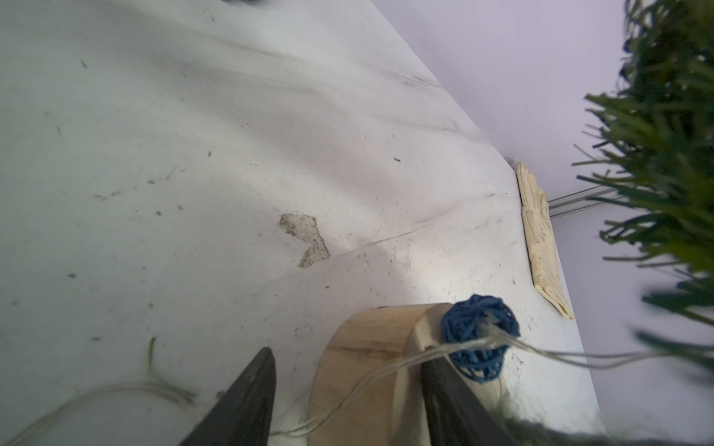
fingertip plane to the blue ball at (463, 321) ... 0.7 centimeters
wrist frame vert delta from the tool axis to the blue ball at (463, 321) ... 1.2 centimeters up
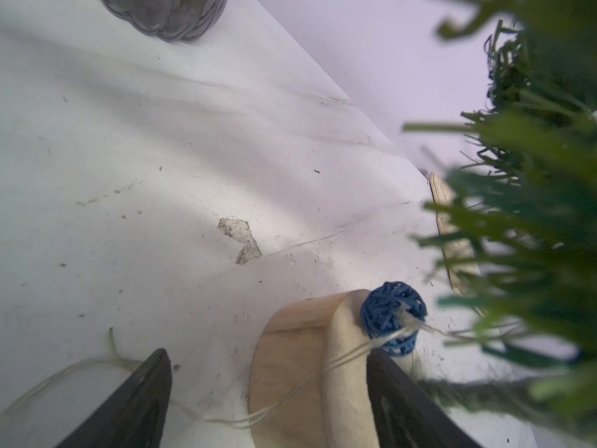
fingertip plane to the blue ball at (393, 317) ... 1.7 centimeters
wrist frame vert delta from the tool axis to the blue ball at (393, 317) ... 0.4 centimeters up
